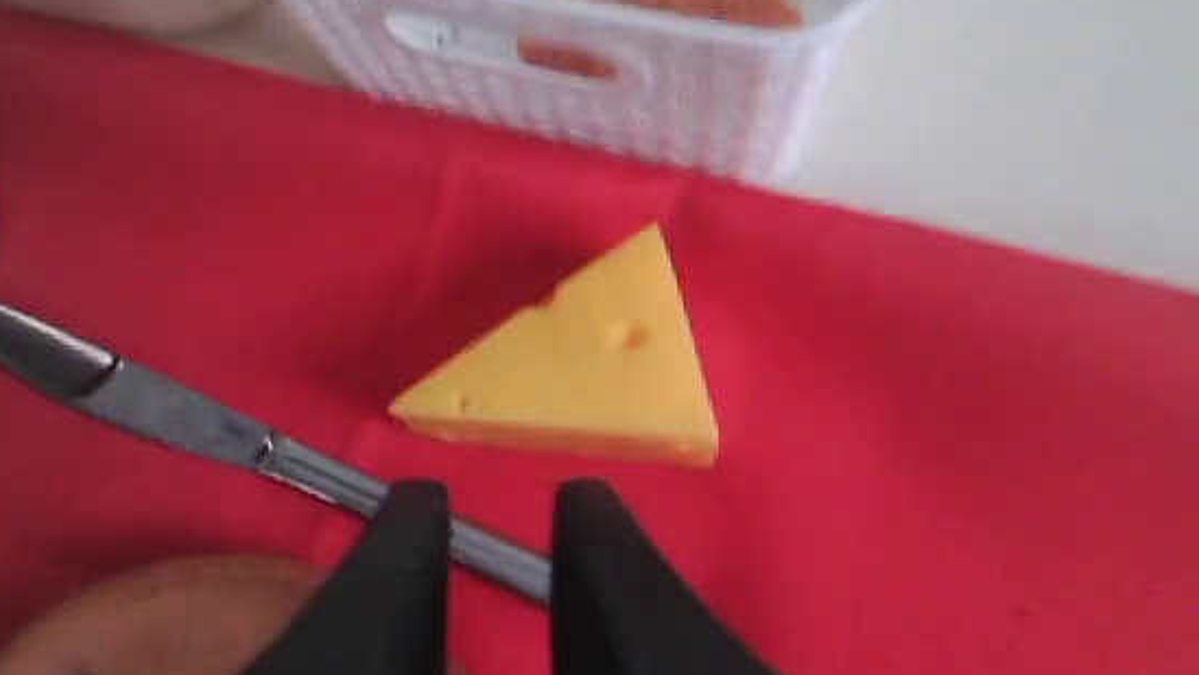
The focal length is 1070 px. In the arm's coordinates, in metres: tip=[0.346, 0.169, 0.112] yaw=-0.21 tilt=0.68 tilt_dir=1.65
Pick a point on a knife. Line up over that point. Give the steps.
Knife: at (197, 416)
Where the gripper would land: (617, 575)
Error right in the picture ≈ -0.105 m
Error up in the picture ≈ 0.036 m
Picture right, in the arm's axes = (cos(yaw), sin(yaw)) = (cos(-0.21), sin(-0.21)) = (0.978, -0.208)
Picture up, in the arm's axes = (-sin(yaw), cos(yaw)) = (0.208, 0.978)
Move = error right × picture right + error up × picture up = -0.105 × (0.978, -0.208) + 0.036 × (0.208, 0.978) = (-0.095, 0.057) m
New position = tip + move = (0.346, 0.169) + (-0.095, 0.057) = (0.251, 0.226) m
Length of the move = √((-0.095)² + 0.057²) = 0.111 m
Lined up before moving (within 0.02 m)? 0.111 ≥ 0.02, so no
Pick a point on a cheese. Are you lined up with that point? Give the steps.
Cheese: at (577, 370)
Where the gripper would land: (617, 575)
Error right in the picture ≈ -0.006 m
Error up in the picture ≈ 0.041 m
Picture right, in the arm's axes = (cos(yaw), sin(yaw)) = (cos(-0.21), sin(-0.21)) = (0.978, -0.208)
Picture up, in the arm's axes = (-sin(yaw), cos(yaw)) = (0.208, 0.978)
Move = error right × picture right + error up × picture up = -0.006 × (0.978, -0.208) + 0.041 × (0.208, 0.978) = (0.003, 0.041) m
New position = tip + move = (0.346, 0.169) + (0.003, 0.041) = (0.349, 0.210) m
Length of the move = √(0.003² + 0.041²) = 0.041 m
Lined up (within 0.02 m)? 0.041 ≥ 0.02, so no
